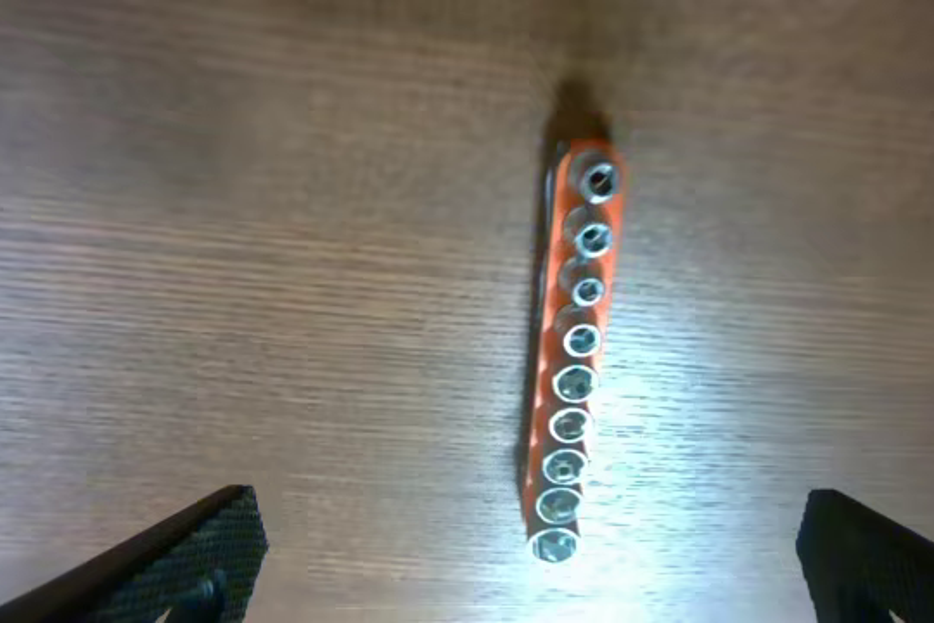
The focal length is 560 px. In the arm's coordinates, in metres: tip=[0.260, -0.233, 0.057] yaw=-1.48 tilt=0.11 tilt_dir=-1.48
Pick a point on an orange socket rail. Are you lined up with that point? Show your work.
Orange socket rail: at (585, 198)
Going straight down, the gripper lands at: (499, 332)
Error right in the picture ≈ 0.019 m
Error up in the picture ≈ 0.041 m
Picture right, in the arm's axes = (cos(yaw), sin(yaw)) = (cos(-1.48), sin(-1.48)) = (0.091, -0.996)
Picture up, in the arm's axes = (-sin(yaw), cos(yaw)) = (0.996, 0.091)
Move = error right * picture right + error up * picture up = 0.019 * (0.091, -0.996) + 0.041 * (0.996, 0.091) = (0.043, -0.015) m
Goal = tip + move = (0.260, -0.233) + (0.043, -0.015) = (0.303, -0.248) m
Length of the move = sqrt(0.043^2 + (-0.015)^2) = 0.046 m
Lined up (within 0.02 m)? 0.046 >= 0.02, so no
